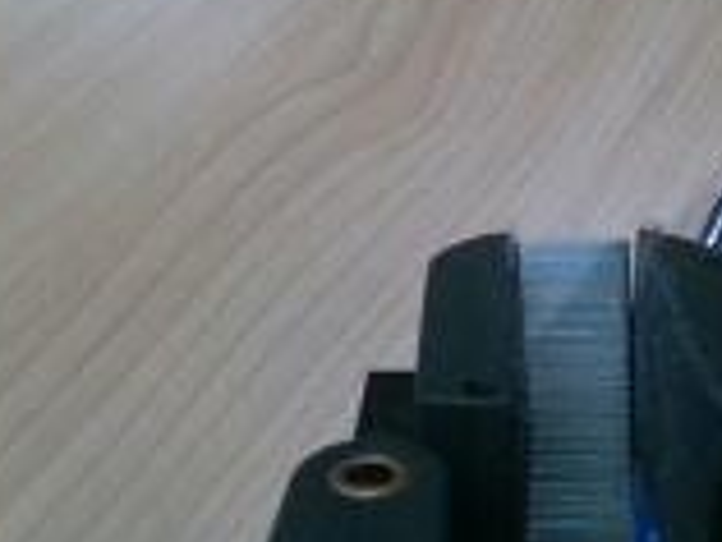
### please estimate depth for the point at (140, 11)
About 0.294 m.

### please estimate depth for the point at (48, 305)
About 0.246 m.

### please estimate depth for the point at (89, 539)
About 0.215 m.

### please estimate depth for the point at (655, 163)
About 0.244 m.

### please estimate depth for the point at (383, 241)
About 0.243 m.

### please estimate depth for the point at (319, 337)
About 0.232 m.

